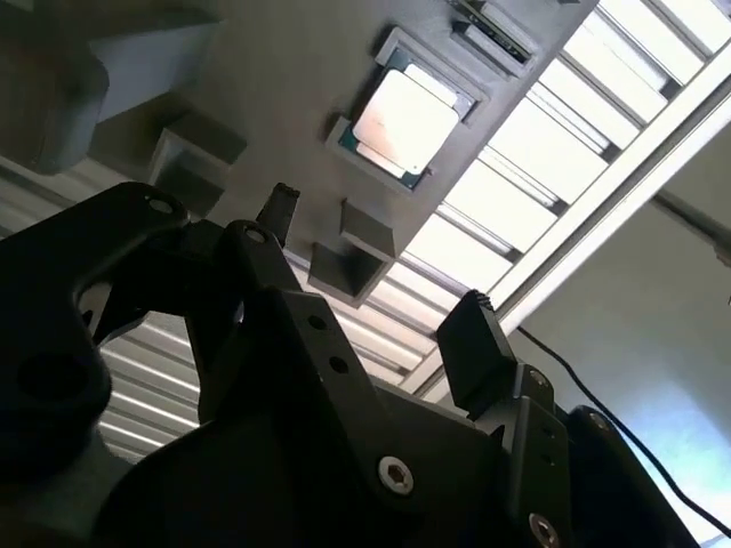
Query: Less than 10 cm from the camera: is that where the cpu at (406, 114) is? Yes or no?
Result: No.
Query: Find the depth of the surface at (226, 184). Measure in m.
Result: 0.251 m.
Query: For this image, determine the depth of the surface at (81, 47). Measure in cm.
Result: 10.2 cm.
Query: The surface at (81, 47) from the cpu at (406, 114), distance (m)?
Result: 0.146 m.
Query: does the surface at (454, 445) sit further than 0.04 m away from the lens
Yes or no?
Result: Yes.
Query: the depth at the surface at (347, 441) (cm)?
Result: 6.3 cm.
